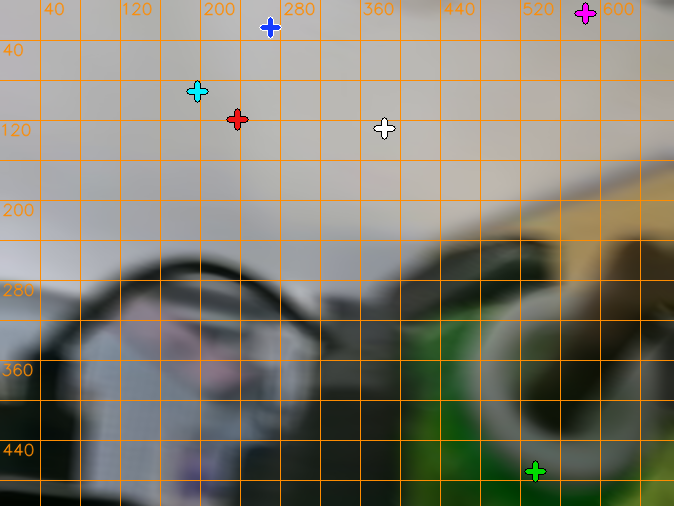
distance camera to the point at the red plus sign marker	22 inches
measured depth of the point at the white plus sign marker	20 inches
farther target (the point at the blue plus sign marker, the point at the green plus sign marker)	the point at the blue plus sign marker
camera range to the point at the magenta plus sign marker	13 inches
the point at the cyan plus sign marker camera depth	20 inches
